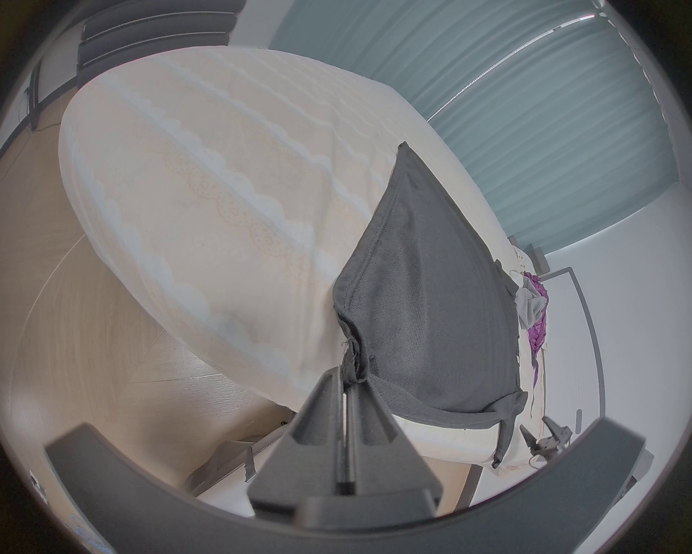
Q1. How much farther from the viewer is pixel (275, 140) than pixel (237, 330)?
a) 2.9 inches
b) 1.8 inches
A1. b

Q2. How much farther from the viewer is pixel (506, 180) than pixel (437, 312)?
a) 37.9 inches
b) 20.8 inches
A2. a

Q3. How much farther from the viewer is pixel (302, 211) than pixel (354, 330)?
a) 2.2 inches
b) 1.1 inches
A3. b

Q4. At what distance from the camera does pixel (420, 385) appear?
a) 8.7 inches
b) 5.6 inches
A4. b

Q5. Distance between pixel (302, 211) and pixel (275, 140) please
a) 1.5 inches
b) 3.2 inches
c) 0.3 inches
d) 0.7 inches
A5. b

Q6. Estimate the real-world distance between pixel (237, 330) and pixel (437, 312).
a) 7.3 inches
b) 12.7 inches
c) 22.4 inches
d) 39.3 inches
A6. a

